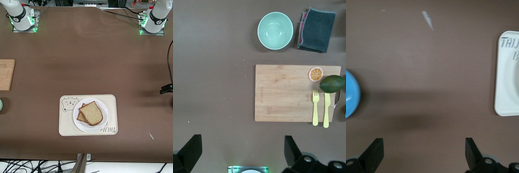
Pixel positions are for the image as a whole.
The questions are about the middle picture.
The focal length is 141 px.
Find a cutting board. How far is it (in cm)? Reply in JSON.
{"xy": [289, 92], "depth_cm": 56.0}
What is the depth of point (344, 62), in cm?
54.3
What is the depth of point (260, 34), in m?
0.490
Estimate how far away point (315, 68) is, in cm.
53.2
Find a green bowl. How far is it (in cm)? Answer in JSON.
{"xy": [275, 31], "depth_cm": 50.5}
